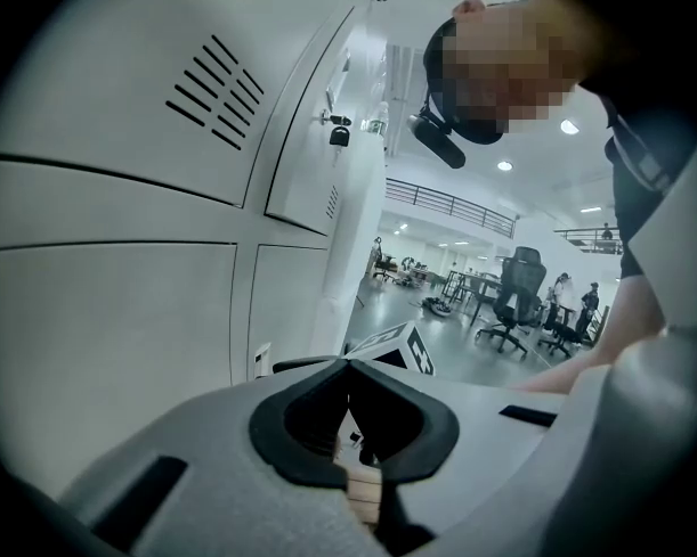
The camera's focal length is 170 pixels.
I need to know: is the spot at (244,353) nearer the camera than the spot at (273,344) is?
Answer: yes
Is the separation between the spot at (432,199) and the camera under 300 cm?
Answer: no
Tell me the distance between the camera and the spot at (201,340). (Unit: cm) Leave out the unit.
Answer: 11.0
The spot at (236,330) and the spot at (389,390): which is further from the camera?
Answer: spot at (236,330)
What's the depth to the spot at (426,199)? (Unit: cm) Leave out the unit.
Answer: 473.3
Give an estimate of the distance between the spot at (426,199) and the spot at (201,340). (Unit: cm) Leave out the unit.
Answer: 580.4
